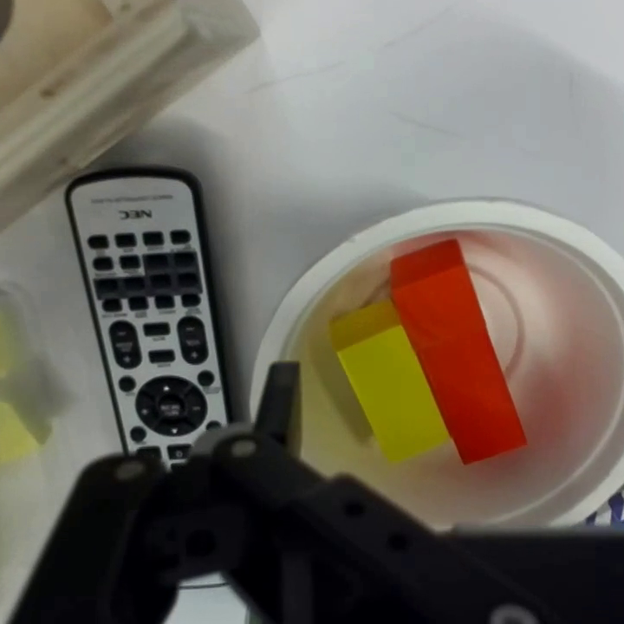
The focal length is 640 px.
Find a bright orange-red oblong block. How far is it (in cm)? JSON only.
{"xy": [458, 355], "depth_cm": 25.2}
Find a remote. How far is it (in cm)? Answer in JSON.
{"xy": [146, 303], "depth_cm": 25.5}
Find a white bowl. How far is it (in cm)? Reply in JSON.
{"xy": [584, 363], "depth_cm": 26.1}
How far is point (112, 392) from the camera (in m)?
0.271
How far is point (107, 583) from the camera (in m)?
0.083
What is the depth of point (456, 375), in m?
0.256
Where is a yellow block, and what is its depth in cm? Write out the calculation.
Location: (393, 386)
Endpoints: (356, 311), (421, 453)
Apparent span = √((421 - 356)² + (453 - 311)²) = 156 px
Actual span ≈ 6.7 cm
Distance from the camera = focal length · actual span / apparent span = 640 · 6.7 / 156 = 27.5 cm
